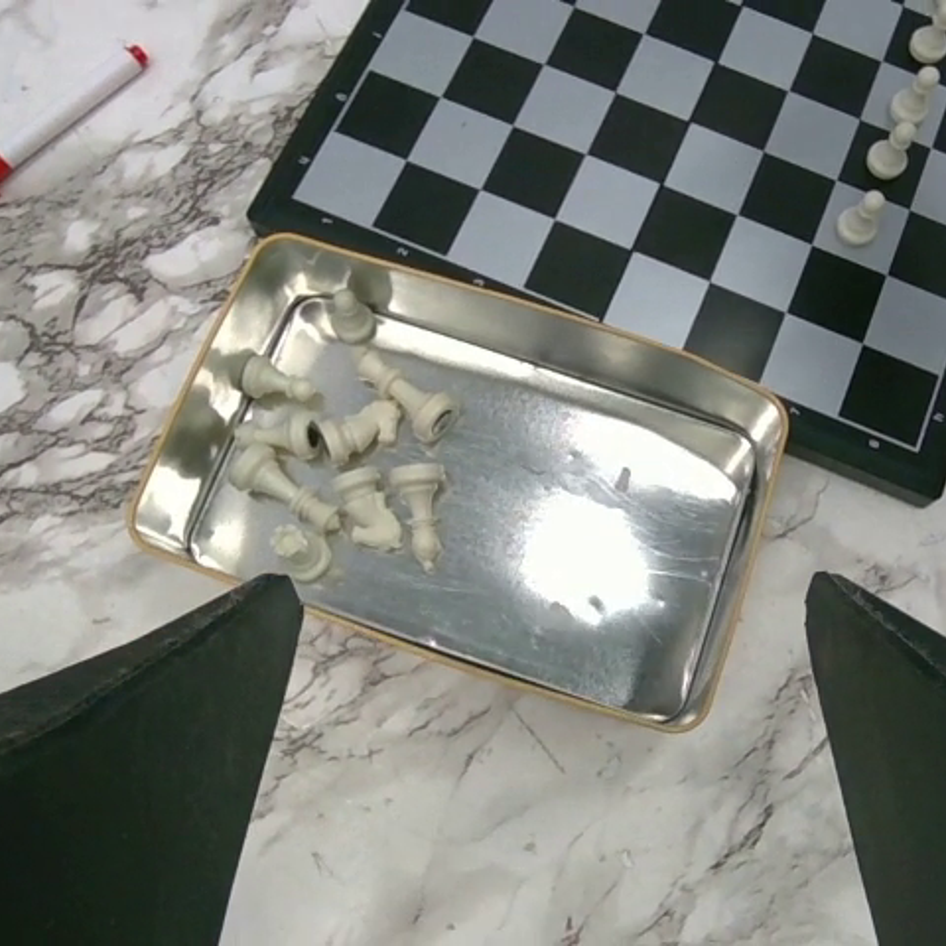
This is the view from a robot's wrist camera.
the open tin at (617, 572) left/right from fingers (inches; count right as positive) = +0.7
the open tin ahead of fingertips along the gripper's axis (inches) = 3.7
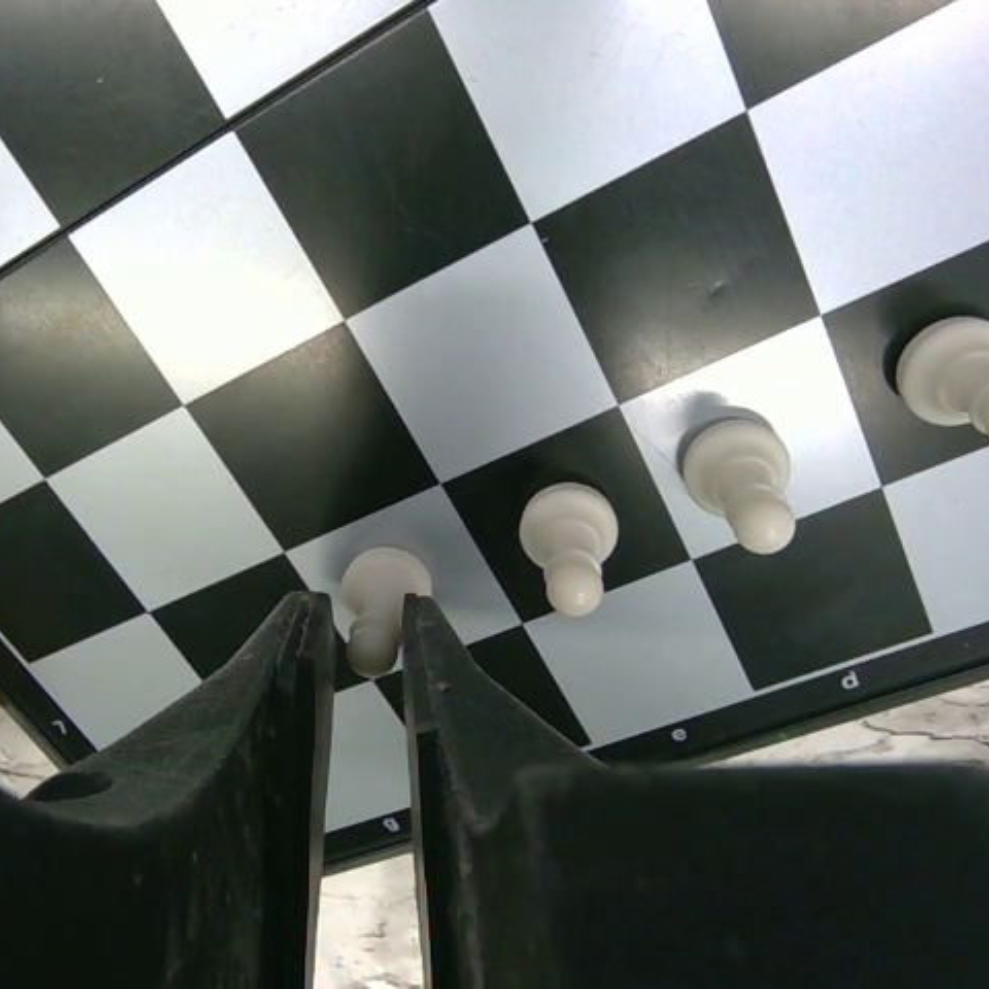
the pale pawn ahead of fingertips along the gripper's axis (inches) = 0.3
